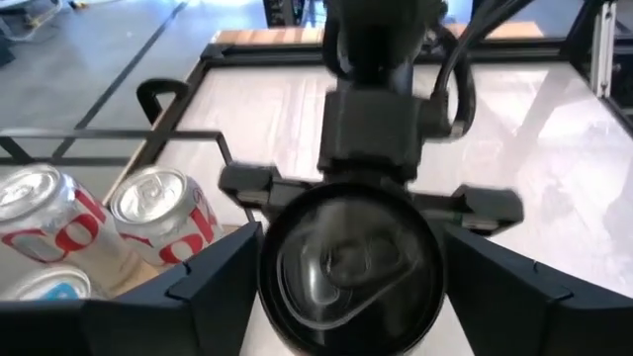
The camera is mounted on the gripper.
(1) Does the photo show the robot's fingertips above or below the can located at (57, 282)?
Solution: above
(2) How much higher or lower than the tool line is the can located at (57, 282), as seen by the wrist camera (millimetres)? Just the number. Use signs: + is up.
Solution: -59
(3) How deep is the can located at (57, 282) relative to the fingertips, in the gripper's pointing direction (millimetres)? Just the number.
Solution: 51
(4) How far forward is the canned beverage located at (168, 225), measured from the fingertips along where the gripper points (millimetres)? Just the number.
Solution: 104
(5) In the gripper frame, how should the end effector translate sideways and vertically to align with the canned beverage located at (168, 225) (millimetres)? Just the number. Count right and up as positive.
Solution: (-117, -51)
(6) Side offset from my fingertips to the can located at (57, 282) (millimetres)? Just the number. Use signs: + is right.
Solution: -158
